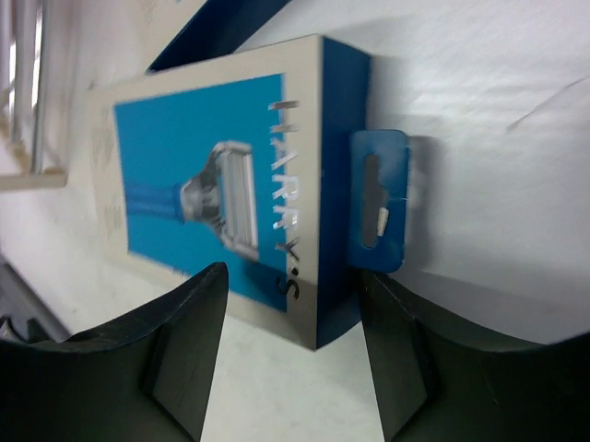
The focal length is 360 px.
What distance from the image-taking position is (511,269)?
0.392 ft

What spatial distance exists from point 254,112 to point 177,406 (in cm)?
9.7

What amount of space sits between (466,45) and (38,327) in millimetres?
575

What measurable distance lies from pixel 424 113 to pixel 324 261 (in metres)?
0.064

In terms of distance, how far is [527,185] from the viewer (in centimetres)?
11.3

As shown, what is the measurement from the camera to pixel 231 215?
15.1 centimetres

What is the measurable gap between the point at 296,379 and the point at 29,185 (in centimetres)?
31.7

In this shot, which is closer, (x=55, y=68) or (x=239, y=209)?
(x=239, y=209)

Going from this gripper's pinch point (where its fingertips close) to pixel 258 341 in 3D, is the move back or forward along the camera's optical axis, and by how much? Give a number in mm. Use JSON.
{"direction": "forward", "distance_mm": 61}

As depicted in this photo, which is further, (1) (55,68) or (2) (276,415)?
(1) (55,68)

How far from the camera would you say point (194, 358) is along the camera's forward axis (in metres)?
0.102

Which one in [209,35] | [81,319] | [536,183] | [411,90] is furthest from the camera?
[81,319]

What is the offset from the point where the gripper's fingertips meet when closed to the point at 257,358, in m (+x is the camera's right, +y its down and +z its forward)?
(-0.018, 0.063, 0.064)

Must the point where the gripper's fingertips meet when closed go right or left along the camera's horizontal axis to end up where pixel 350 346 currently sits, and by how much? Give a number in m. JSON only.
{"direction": "right", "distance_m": 0.030}

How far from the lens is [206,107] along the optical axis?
0.494 ft

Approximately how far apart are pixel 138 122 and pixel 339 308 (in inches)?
5.50

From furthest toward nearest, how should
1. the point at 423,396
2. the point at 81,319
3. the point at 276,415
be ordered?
the point at 81,319
the point at 276,415
the point at 423,396

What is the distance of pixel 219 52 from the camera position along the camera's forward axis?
7.25 inches

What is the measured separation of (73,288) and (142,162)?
0.958 ft

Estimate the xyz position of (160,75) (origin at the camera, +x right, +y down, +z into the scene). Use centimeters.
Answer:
(-6.2, -6.8, 16.8)

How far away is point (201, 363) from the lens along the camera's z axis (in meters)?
0.110

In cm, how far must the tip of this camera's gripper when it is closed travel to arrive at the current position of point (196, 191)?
5.4

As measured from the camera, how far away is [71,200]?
0.367m

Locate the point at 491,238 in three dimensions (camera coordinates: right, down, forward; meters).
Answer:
(0.067, 0.006, 0.122)

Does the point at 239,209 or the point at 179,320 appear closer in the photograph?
the point at 179,320

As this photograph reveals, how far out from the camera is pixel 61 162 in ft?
1.210

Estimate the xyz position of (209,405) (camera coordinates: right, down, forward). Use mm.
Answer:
(-59, 132, 257)
